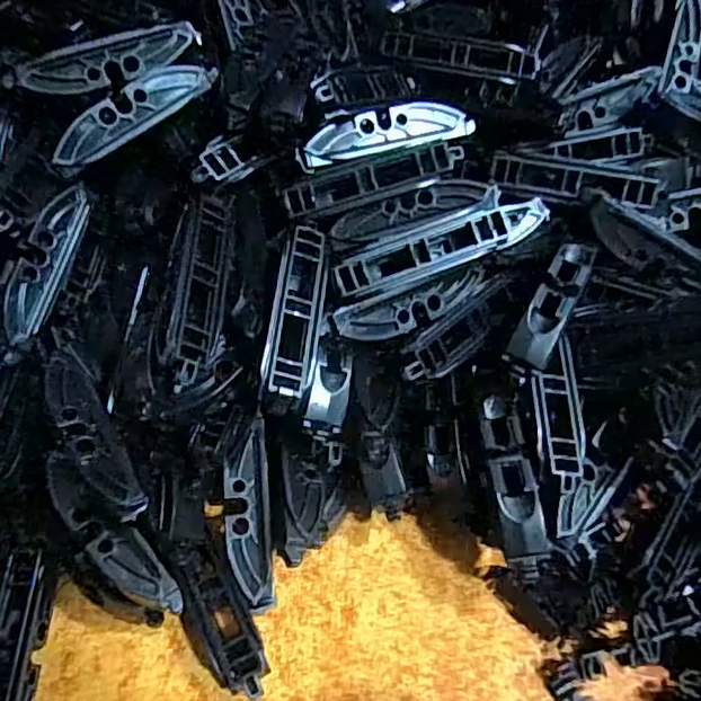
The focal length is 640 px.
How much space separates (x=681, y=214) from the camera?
0.31 metres

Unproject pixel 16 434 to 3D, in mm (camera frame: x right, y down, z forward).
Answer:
(-141, 35, 271)

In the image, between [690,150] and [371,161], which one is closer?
[371,161]

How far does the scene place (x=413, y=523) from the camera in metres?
0.28

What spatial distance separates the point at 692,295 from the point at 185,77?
23.7 centimetres

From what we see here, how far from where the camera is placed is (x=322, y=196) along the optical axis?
0.28 m

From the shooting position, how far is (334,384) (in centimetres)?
25.3

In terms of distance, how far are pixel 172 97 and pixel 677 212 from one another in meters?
0.24

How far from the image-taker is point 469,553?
26.8 cm

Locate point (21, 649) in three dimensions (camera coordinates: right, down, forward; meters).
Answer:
(-0.123, 0.112, 0.240)

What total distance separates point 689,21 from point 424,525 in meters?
0.28

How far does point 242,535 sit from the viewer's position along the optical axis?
258 millimetres

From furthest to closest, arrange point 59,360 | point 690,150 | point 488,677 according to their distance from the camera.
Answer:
point 690,150, point 59,360, point 488,677

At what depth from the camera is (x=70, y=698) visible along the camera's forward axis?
244 mm

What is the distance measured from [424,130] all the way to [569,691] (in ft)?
0.76

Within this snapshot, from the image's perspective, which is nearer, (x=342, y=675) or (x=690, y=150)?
(x=342, y=675)

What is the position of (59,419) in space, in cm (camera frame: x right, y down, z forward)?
(-11.4, 2.7, 25.1)

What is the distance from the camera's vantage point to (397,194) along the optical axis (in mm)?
284

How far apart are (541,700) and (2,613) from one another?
0.20 m

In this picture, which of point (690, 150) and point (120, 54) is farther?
point (690, 150)

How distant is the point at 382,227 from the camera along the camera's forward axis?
11.28 inches

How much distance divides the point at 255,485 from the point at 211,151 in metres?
0.14

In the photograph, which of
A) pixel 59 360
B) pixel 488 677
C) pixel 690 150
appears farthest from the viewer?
pixel 690 150
